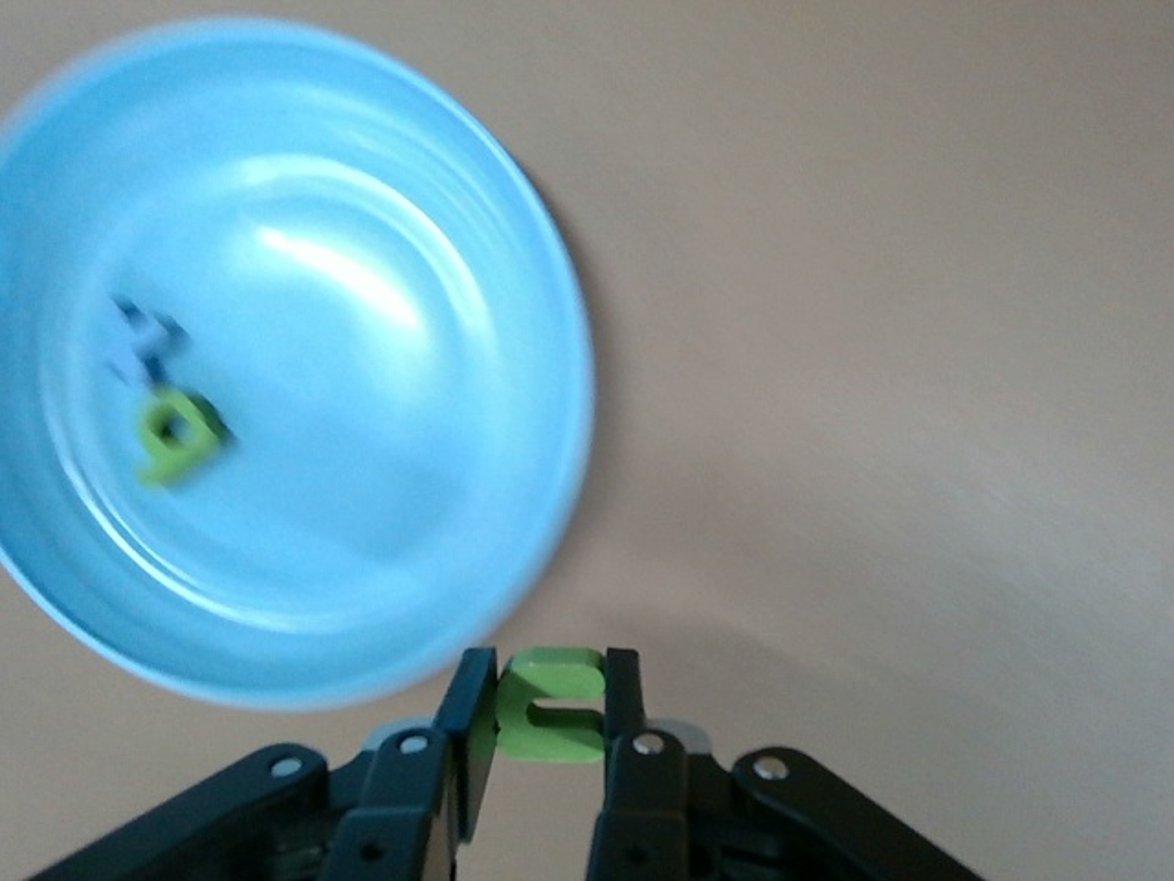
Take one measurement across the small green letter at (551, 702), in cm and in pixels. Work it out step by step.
Physical size ≈ 2.4 cm
Edge pixels: (551, 648), (551, 760)
Size in pixels = 760 - 648 = 112 px
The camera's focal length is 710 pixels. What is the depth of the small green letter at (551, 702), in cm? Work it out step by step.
Depth = focal length · physical size / size in pixels = 710 · 2.4 / 112 = 15.2 cm
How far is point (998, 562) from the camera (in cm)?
22.6
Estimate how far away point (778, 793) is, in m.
0.10
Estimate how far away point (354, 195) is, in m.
0.22
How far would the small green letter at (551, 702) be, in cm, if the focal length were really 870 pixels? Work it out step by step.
Depth = focal length · physical size / size in pixels = 870 · 2.4 / 112 = 18.6 cm
